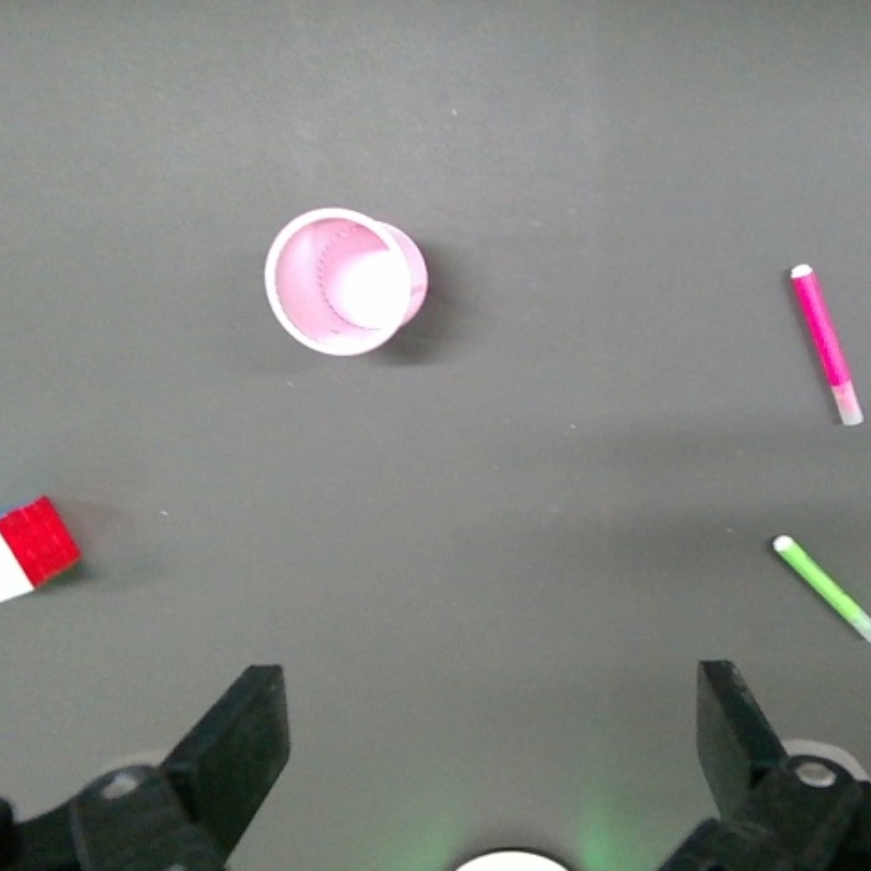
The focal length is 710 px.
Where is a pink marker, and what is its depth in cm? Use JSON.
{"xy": [824, 347], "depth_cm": 53.6}
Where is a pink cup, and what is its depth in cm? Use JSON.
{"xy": [349, 280], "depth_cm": 52.8}
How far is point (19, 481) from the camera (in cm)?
57.3
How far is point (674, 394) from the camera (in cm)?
55.6
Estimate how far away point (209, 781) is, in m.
0.117
